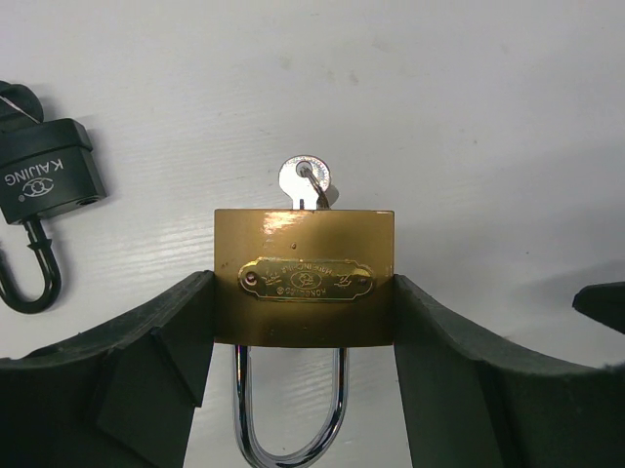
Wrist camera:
Estimate depth: point (524, 24).
Point (524, 24) is at a depth of 26.8 centimeters.
Estimate the distance from the camera to point (369, 406).
Point (369, 406) has a depth from the camera of 24.8 centimeters.
For the log: distance between point (24, 191) and point (177, 216)?
The 3D distance between point (24, 191) and point (177, 216) comes to 8.3 centimeters.
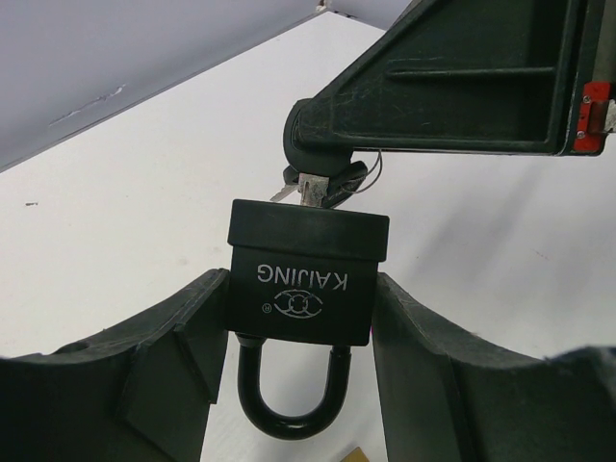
Estimate depth: point (494, 169).
Point (494, 169) is at a depth of 41.1 centimeters.
Estimate the distance from the camera to point (430, 197).
Point (430, 197) has a depth from the camera of 38.3 centimeters.
For the log: distance between point (140, 306) and point (501, 344)?
The 3D distance between point (140, 306) and point (501, 344) comes to 28.7 centimeters.
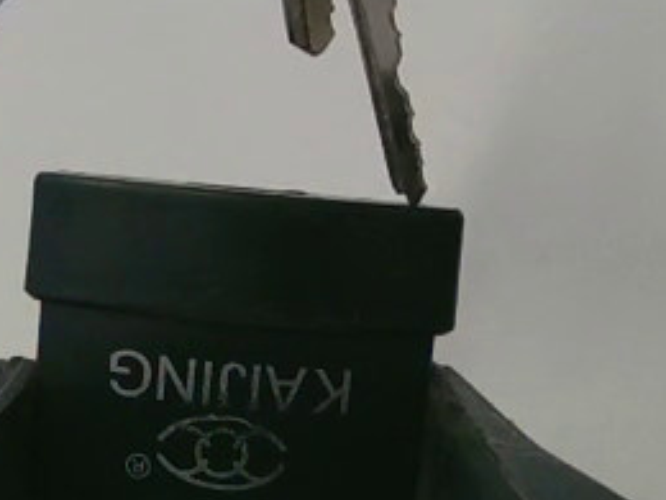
Estimate depth: point (664, 455).
Point (664, 455) is at a depth of 29.0 centimeters.
Estimate the distance from the camera to point (582, 370).
Point (582, 370) has a depth from the camera of 31.9 centimeters.
For the log: distance between point (603, 373) and point (582, 370)?
The 3D distance between point (603, 373) and point (582, 370) comes to 0.6 centimeters.
